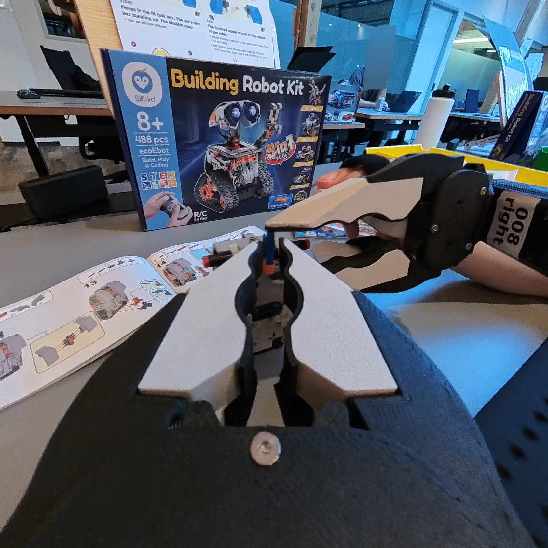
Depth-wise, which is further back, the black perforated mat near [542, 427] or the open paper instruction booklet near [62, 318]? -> I'd go with the open paper instruction booklet.
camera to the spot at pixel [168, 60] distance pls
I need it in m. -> Maybe 0.302 metres.
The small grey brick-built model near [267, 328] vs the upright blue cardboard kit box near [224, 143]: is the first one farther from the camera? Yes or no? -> No.
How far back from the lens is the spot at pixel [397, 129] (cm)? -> Close to 255.2 centimetres.
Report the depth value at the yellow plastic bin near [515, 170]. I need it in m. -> It's about 0.487 metres away.
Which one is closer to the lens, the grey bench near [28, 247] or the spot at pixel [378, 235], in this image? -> The spot at pixel [378, 235] is in front.
